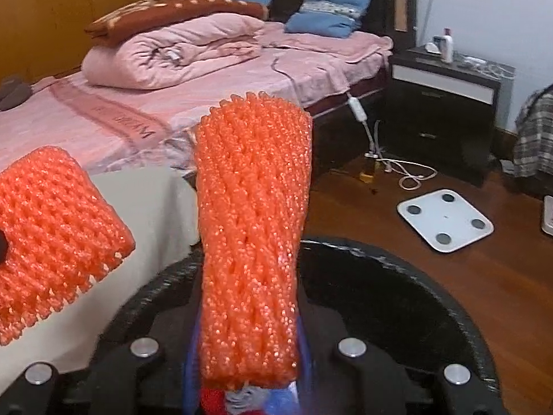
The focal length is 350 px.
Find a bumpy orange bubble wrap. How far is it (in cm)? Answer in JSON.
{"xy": [253, 141], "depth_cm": 13.1}
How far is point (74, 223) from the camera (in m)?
0.143
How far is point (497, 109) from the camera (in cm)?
113.8
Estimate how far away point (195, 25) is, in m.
1.242
